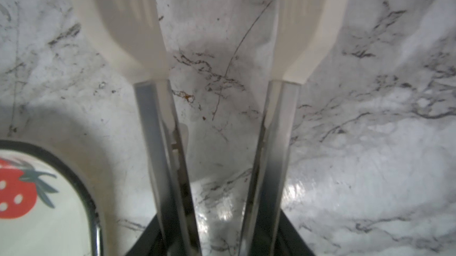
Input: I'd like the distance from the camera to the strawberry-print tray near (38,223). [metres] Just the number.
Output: 0.111
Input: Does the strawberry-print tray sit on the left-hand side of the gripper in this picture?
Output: yes
